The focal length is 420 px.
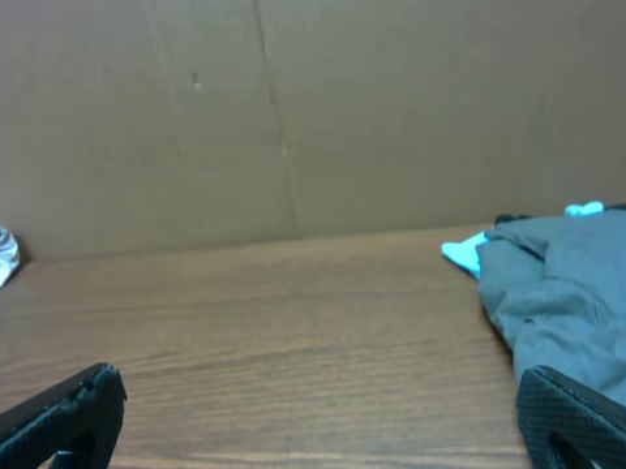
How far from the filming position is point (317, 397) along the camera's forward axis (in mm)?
355

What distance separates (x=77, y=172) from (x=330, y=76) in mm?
408

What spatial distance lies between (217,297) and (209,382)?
15.1 cm

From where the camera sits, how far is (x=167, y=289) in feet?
1.86

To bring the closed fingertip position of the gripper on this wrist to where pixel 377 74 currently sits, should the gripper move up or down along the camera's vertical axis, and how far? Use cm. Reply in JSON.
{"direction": "up", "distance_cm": 24.8}

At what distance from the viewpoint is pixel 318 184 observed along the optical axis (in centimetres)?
63.2

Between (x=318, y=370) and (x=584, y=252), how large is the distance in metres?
0.27

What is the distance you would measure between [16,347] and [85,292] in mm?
118

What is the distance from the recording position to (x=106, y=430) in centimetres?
8.9

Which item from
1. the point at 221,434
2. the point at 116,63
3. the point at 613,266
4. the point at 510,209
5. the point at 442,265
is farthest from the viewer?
the point at 510,209

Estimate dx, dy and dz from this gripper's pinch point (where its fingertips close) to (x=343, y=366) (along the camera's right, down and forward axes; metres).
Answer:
(0.027, 0.086, 0.290)

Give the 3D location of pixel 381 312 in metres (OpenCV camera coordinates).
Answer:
(0.074, 0.083, 0.454)

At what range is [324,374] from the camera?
1.246 feet

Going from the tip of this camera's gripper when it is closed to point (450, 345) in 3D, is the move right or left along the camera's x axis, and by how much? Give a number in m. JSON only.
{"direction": "right", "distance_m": 0.126}

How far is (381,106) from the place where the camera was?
58.0cm

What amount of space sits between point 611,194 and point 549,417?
657 mm

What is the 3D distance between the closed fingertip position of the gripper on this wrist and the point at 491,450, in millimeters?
255

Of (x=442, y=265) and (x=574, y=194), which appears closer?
(x=442, y=265)

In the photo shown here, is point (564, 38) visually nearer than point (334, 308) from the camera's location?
No

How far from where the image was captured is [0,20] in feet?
1.84

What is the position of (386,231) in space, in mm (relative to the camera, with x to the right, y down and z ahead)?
(113, -5, 643)

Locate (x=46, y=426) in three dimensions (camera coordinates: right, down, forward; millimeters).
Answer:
(-44, 32, 70)

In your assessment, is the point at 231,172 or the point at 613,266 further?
the point at 231,172

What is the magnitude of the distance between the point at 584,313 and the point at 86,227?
26.95 inches

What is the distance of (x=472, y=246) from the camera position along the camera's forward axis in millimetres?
534

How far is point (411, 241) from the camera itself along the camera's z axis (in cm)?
59.9

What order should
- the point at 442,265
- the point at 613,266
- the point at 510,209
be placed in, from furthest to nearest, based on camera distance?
the point at 510,209 → the point at 442,265 → the point at 613,266
